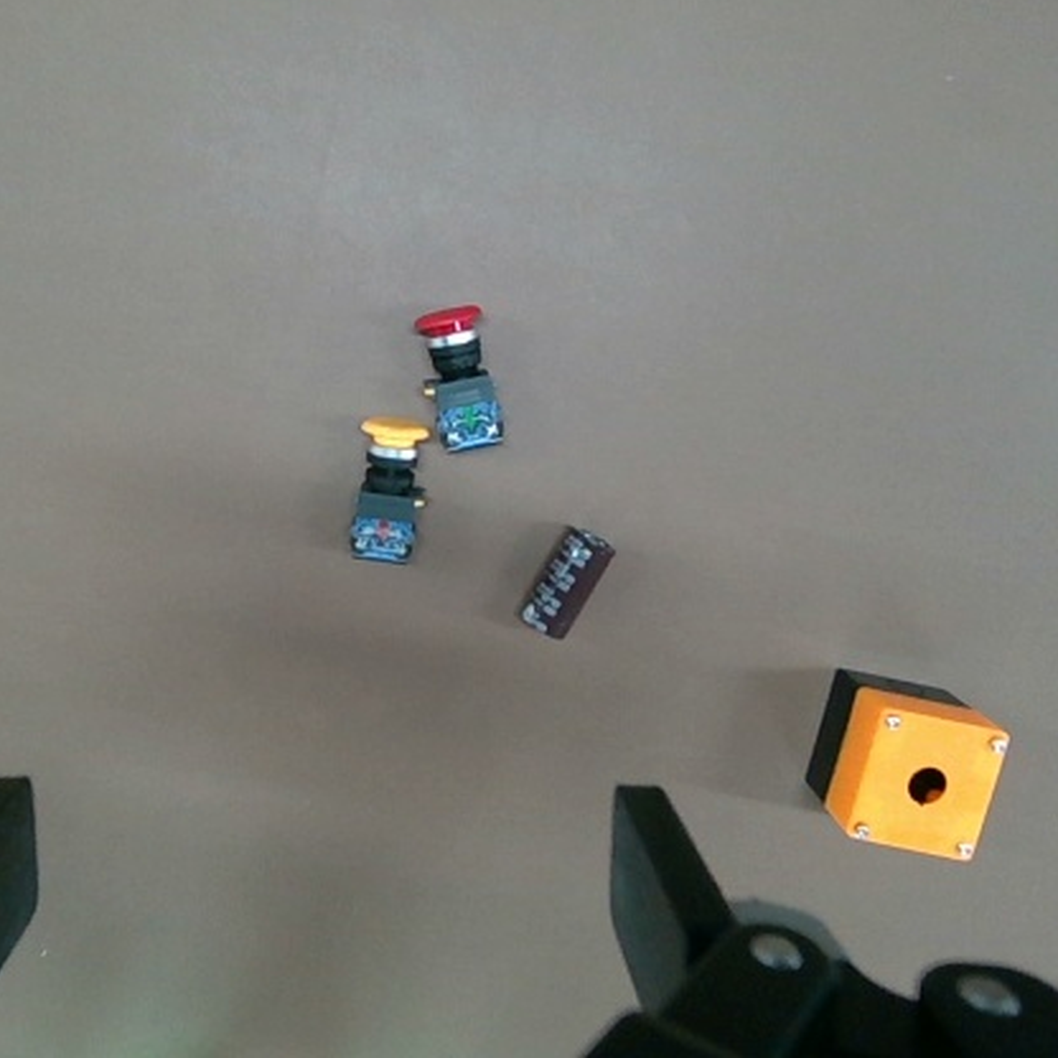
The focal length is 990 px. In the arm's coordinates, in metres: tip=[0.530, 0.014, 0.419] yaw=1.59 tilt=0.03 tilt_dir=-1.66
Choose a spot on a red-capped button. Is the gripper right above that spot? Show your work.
Red-capped button: pixel (446, 321)
Going straight down, the gripper lands at: (396, 476)
Offset right in the picture ≈ 0.029 m
Offset up in the picture ≈ 0.087 m
Picture right, in the arm's axes = (cos(yaw), sin(yaw)) = (cos(1.59), sin(1.59)) = (-0.019, 1.000)
Picture up, in the arm's axes = (-sin(yaw), cos(yaw)) = (-1.000, -0.019)
Move = offset right · picture right + offset up · picture up = 0.029 · (-0.019, 1.000) + 0.087 · (-1.000, -0.019) = (-0.088, 0.027) m
Target = tip + move = (0.530, 0.014) + (-0.088, 0.027) = (0.442, 0.041) m
Distance to move = √((-0.088)² + 0.027²) = 0.092 m
Lined up (within 0.02 m)? 0.092 ≥ 0.02, so no
